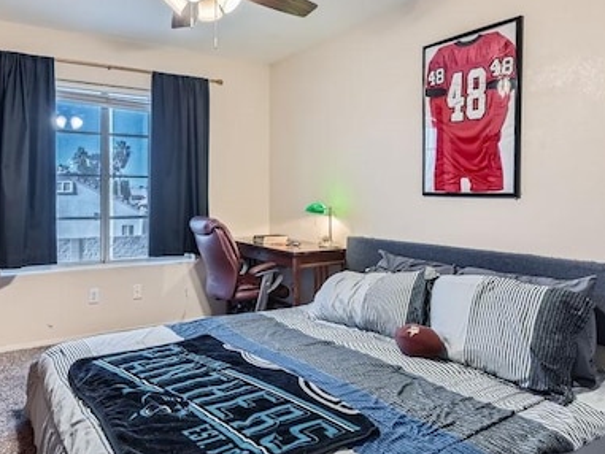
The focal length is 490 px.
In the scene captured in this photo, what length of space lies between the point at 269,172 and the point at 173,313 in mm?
1583

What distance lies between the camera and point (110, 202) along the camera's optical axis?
4.13 meters

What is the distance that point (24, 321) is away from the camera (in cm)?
371

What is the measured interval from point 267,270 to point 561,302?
214 centimetres

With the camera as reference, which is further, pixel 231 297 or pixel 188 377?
pixel 231 297

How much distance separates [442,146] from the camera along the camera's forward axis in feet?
9.84

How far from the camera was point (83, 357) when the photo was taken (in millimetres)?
2130

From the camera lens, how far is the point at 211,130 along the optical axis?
14.6 feet

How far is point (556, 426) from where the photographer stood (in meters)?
1.63

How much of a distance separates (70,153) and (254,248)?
169 cm

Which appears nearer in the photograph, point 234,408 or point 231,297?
point 234,408

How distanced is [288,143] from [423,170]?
165 centimetres

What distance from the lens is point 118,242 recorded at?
420 cm

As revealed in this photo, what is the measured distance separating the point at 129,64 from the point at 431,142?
256cm

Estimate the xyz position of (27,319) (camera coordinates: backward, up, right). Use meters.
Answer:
(-3.72, -0.70, -2.09)

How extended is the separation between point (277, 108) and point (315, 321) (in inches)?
97.4

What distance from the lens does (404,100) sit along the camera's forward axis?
3261 mm

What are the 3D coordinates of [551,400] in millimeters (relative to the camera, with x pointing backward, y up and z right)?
(-1819, -613, 882)

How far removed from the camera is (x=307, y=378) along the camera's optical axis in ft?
6.37

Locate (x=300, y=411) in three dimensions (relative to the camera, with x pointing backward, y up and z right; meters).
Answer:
(-1.61, -0.59, -0.01)

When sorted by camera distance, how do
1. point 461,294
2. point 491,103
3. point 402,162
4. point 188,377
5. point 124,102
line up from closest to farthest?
point 188,377
point 461,294
point 491,103
point 402,162
point 124,102

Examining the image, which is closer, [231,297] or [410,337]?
[410,337]

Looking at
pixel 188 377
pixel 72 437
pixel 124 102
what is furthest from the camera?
pixel 124 102
